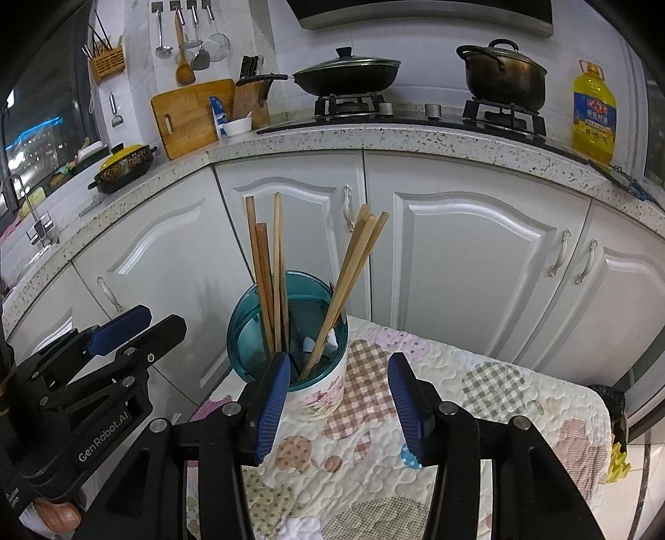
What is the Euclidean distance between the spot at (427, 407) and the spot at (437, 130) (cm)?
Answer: 40.9 centimetres
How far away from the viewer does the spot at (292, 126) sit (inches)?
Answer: 19.8 inches
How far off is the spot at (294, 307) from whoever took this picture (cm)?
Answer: 28.2 centimetres
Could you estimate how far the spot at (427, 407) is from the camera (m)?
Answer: 0.077 metres
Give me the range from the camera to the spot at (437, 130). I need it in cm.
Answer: 32.2 centimetres
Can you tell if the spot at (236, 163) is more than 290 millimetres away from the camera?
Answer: yes
